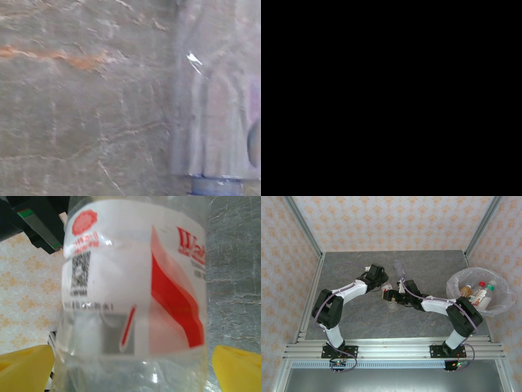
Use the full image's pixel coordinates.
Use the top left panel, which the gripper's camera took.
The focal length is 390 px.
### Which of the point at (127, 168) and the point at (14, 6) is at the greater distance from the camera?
The point at (127, 168).

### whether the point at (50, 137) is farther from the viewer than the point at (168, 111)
No.

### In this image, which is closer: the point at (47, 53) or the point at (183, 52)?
The point at (47, 53).

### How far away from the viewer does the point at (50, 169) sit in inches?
7.8 inches.

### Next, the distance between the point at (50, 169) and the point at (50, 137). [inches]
0.6 inches.

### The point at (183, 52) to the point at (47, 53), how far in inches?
3.2 inches.

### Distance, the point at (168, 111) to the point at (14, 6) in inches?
4.5 inches.

